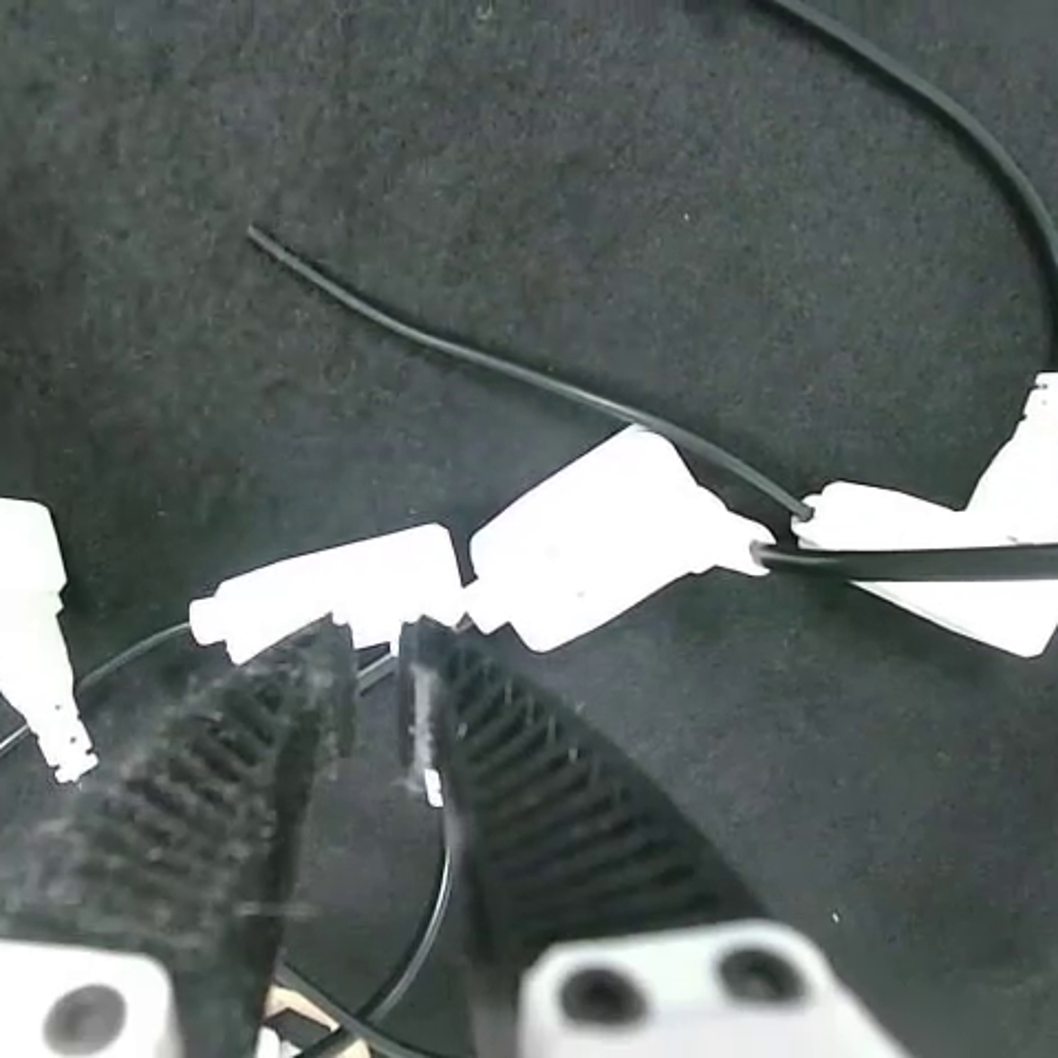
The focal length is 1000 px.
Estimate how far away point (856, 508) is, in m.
0.217
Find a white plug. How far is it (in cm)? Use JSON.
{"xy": [322, 589], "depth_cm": 20.5}
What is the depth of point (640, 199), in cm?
21.2
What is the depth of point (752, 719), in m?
0.242
